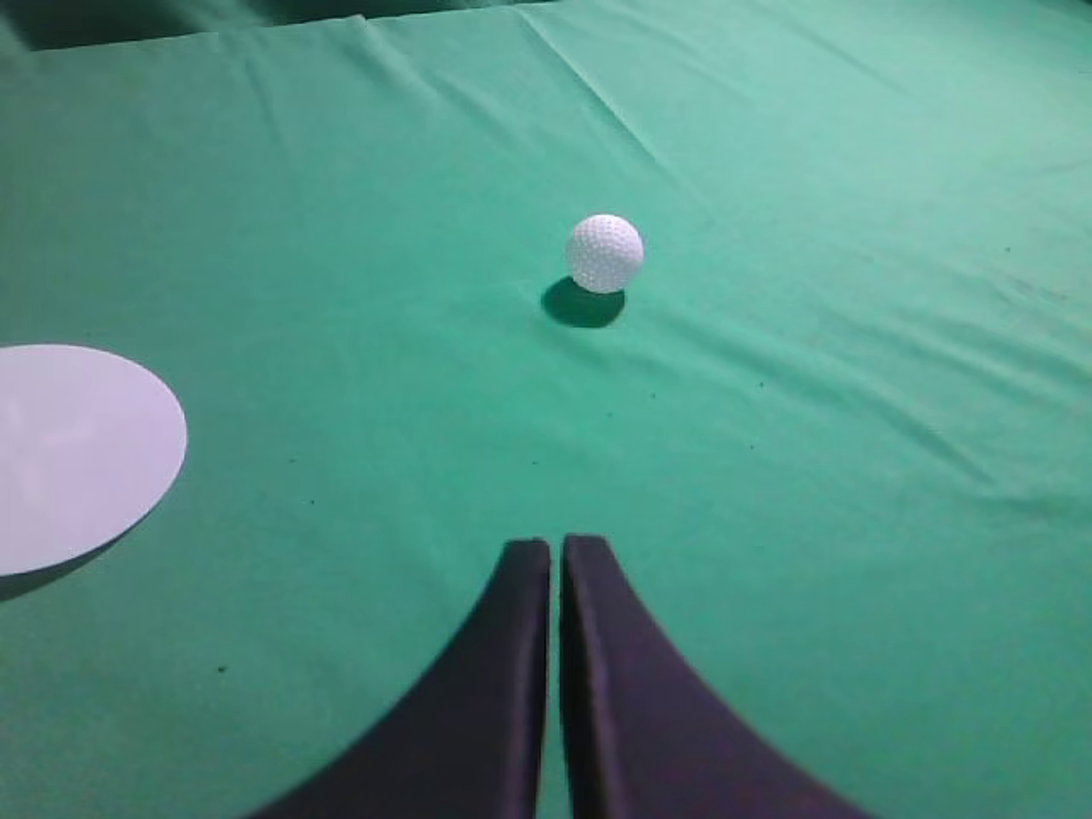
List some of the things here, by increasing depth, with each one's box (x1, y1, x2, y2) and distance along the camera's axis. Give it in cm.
- white round plate: [0, 345, 188, 575]; 34.1 cm
- white golf ball: [566, 215, 645, 293]; 41.2 cm

